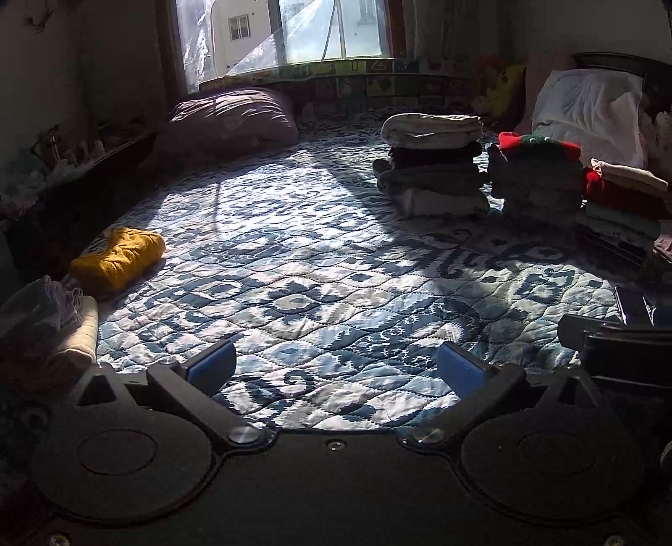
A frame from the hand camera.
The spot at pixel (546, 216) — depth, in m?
0.586 m, roughly.
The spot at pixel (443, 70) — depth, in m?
1.584 m, roughly.
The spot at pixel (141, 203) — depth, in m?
1.041 m, roughly.
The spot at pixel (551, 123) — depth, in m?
0.844 m, roughly.
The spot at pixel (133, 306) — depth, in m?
0.489 m, roughly.
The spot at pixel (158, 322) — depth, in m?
0.452 m, roughly.
